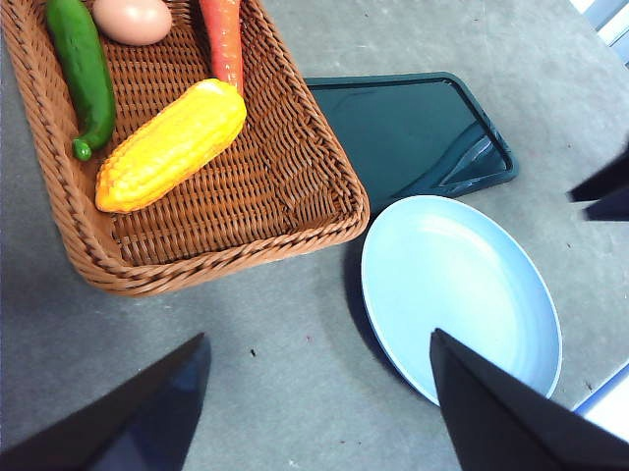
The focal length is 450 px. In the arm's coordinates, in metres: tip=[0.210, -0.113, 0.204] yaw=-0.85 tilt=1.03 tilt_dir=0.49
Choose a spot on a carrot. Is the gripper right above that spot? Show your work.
Carrot: pixel (224, 40)
Spot straight below the gripper: (211, 460)
Error right in the image ≈ -0.045 m (measured in the arm's xy plane; from this camera angle, the point appears right of the landing spot)
Error up in the image ≈ 0.300 m
Image right, in the arm's axes = (cos(yaw), sin(yaw)) = (cos(-0.85), sin(-0.85)) = (0.660, -0.751)
Image up, in the arm's axes = (-sin(yaw), cos(yaw)) = (0.751, 0.660)
Move = error right × image right + error up × image up = -0.045 × (0.660, -0.751) + 0.300 × (0.751, 0.660) = (0.196, 0.232) m
Goal = tip + move = (0.210, -0.113) + (0.196, 0.232) = (0.406, 0.119) m
Distance to move = √(0.196² + 0.232²) = 0.304 m
Lined up (within 0.02 m)? 0.304 ≥ 0.02, so no
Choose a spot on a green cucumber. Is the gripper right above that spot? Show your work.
Green cucumber: pixel (84, 69)
Spot straight below the gripper: (211, 460)
Error right in the image ≈ -0.133 m
Error up in the image ≈ 0.233 m
Image right, in the arm's axes = (cos(yaw), sin(yaw)) = (cos(-0.85), sin(-0.85)) = (0.660, -0.751)
Image up, in the arm's axes = (-sin(yaw), cos(yaw)) = (0.751, 0.660)
Move = error right × image right + error up × image up = -0.133 × (0.660, -0.751) + 0.233 × (0.751, 0.660) = (0.087, 0.254) m
Goal = tip + move = (0.210, -0.113) + (0.087, 0.254) = (0.297, 0.141) m
Distance to move = √(0.087² + 0.254²) = 0.268 m
Lined up (within 0.02 m)? 0.268 ≥ 0.02, so no
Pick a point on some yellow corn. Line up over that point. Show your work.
Yellow corn: pixel (172, 144)
Spot straight below the gripper: (211, 460)
Error right in the image ≈ -0.062 m
Error up in the image ≈ 0.175 m
Image right, in the arm's axes = (cos(yaw), sin(yaw)) = (cos(-0.85), sin(-0.85)) = (0.660, -0.751)
Image up, in the arm's axes = (-sin(yaw), cos(yaw)) = (0.751, 0.660)
Move = error right × image right + error up × image up = -0.062 × (0.660, -0.751) + 0.175 × (0.751, 0.660) = (0.091, 0.162) m
Goal = tip + move = (0.210, -0.113) + (0.091, 0.162) = (0.301, 0.049) m
Distance to move = √(0.091² + 0.162²) = 0.186 m
Lined up to begin with (within 0.02 m)? 0.186 ≥ 0.02, so no
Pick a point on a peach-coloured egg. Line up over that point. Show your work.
Peach-coloured egg: pixel (133, 20)
Spot straight below the gripper: (211, 460)
Error right in the image ≈ -0.116 m
Error up in the image ≈ 0.297 m
Image right, in the arm's axes = (cos(yaw), sin(yaw)) = (cos(-0.85), sin(-0.85)) = (0.660, -0.751)
Image up, in the arm's axes = (-sin(yaw), cos(yaw)) = (0.751, 0.660)
Move = error right × image right + error up × image up = -0.116 × (0.660, -0.751) + 0.297 × (0.751, 0.660) = (0.146, 0.283) m
Goal = tip + move = (0.210, -0.113) + (0.146, 0.283) = (0.356, 0.170) m
Distance to move = √(0.146² + 0.283²) = 0.318 m
Lined up to begin with (within 0.02 m)? 0.318 ≥ 0.02, so no
